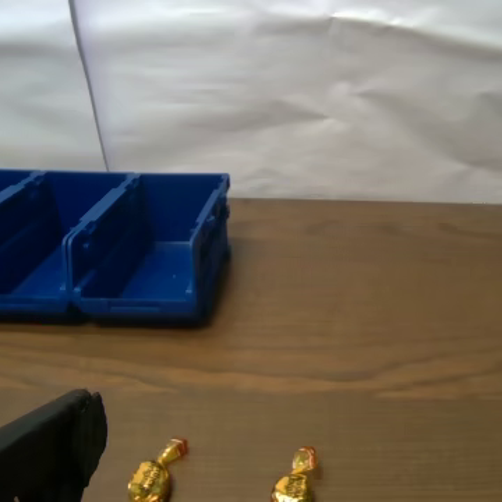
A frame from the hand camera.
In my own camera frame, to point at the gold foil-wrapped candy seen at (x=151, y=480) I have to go down.
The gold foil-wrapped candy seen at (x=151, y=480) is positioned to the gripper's left.
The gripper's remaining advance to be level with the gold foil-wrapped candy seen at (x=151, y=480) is 0.089 m.
